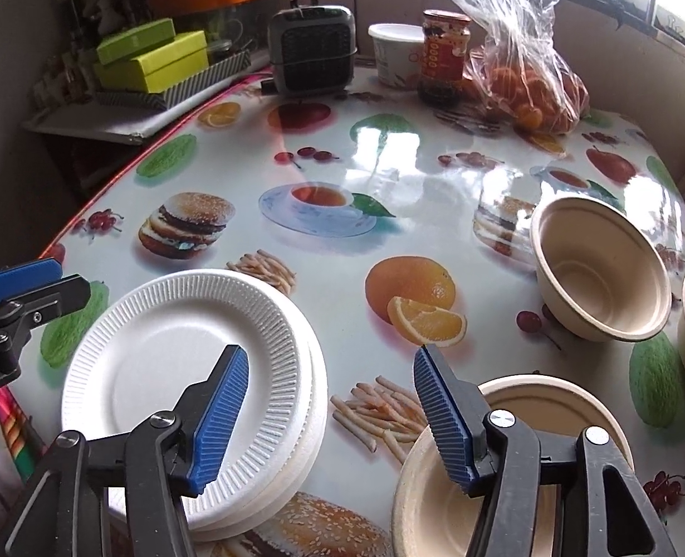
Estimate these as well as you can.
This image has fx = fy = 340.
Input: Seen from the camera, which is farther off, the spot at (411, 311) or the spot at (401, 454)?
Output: That would be the spot at (411, 311).
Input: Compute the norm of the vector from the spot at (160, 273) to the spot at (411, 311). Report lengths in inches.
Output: About 8.0 inches, straight-line.
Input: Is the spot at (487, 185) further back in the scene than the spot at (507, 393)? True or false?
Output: True
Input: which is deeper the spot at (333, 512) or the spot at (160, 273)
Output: That would be the spot at (160, 273).
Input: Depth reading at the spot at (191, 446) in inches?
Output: 2.8 inches.
